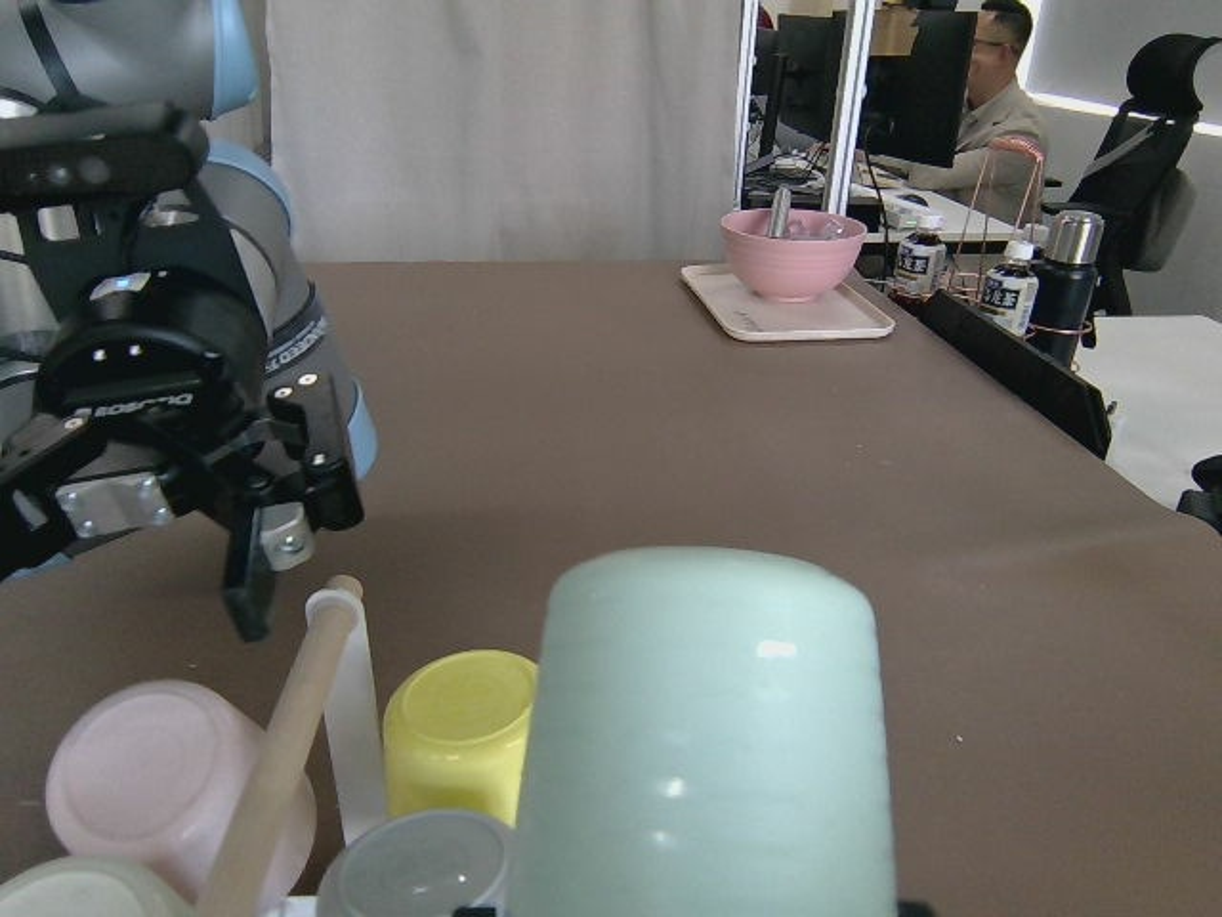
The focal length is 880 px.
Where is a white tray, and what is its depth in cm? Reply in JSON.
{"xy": [842, 314], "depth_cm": 115.4}
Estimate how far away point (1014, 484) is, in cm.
76.1
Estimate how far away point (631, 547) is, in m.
0.67
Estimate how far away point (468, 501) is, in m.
0.72
